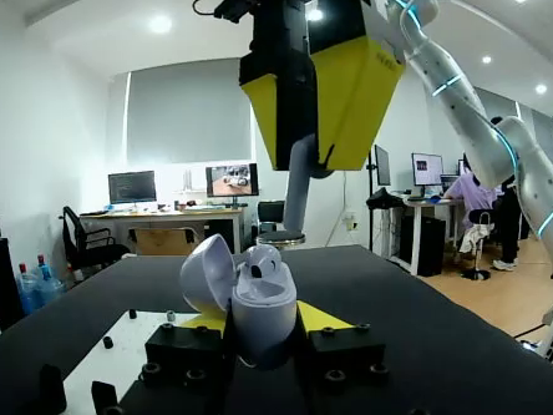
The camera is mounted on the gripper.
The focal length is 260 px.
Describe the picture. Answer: A gripper holds an open white earbud case above a black table, with robot arms overhead and computer desks in the background.
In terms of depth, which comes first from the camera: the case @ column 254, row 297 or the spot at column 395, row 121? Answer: The case @ column 254, row 297.
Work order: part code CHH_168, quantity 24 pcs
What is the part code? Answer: The part code is CHH_168.
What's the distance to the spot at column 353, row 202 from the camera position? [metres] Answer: 2.94 m.
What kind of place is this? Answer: It is an office or lab with desks and computers.
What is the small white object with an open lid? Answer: An earbud charging case
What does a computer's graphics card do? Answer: It processes images and video so they can be shown on a display.
